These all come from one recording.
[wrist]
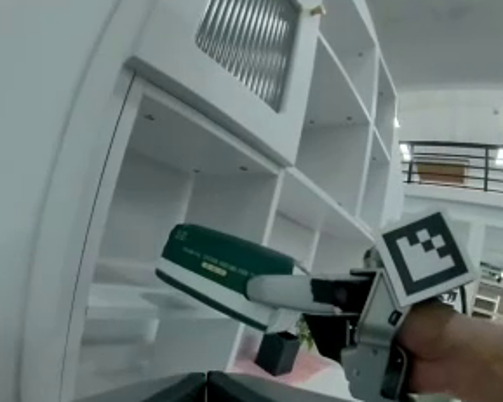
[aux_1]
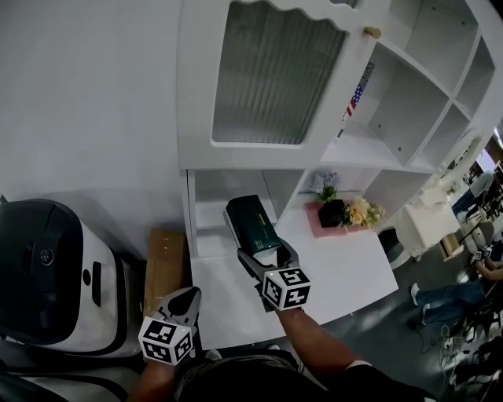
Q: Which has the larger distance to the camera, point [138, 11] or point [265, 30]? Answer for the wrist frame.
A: point [265, 30]
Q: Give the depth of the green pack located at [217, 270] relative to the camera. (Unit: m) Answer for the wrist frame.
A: 0.266
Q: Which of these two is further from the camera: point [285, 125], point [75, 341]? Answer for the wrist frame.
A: point [285, 125]
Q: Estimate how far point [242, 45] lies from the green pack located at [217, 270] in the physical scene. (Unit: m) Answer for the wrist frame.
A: 0.303
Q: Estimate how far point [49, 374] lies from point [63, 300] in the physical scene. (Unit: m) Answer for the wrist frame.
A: 0.088
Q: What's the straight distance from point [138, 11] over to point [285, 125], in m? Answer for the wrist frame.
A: 0.266
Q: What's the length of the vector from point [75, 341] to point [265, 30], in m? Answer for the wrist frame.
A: 0.489
